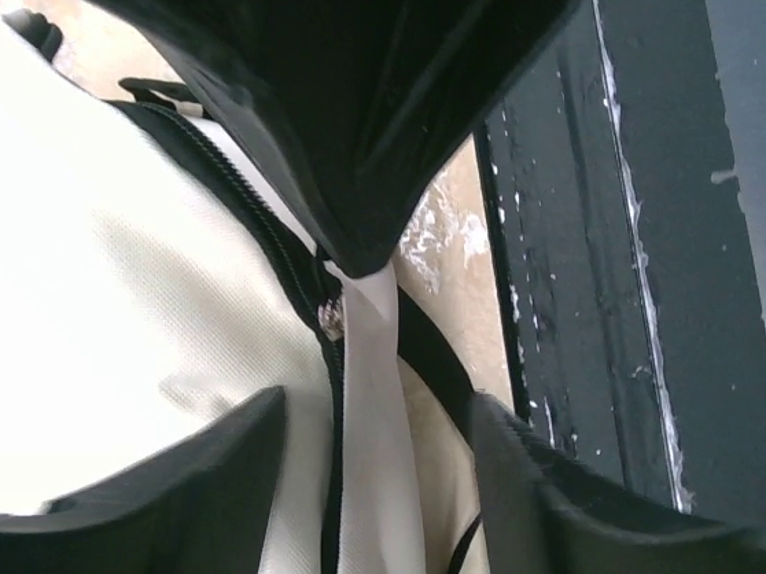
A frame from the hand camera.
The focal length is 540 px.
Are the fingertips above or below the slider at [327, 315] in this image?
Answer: below
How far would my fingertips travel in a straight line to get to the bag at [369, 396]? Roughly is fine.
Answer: 2 centimetres
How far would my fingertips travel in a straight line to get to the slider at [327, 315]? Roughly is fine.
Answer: 3 centimetres
